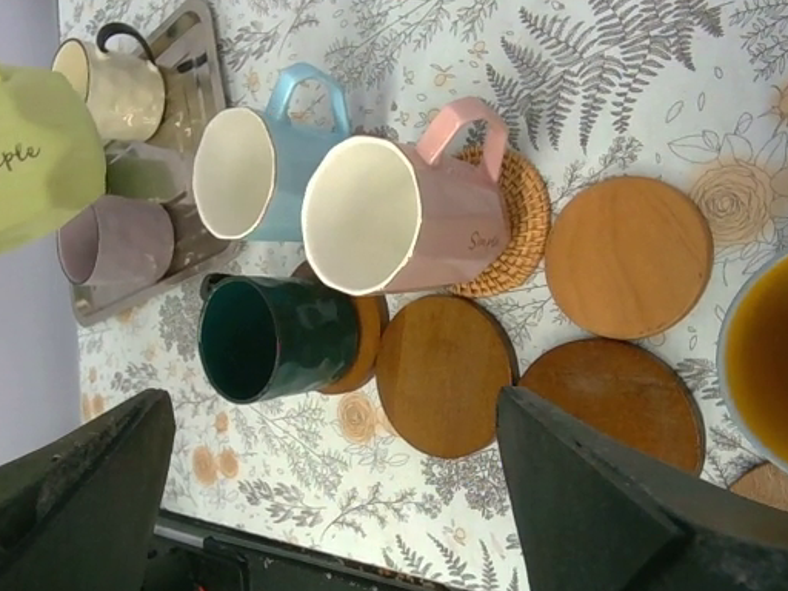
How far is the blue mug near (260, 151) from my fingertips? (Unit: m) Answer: 0.30
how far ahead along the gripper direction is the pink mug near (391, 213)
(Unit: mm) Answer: 199
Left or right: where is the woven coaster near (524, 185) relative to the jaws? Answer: right
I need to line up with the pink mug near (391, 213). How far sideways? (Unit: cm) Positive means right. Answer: 3
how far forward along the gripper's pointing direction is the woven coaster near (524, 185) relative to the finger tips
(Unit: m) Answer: 0.24
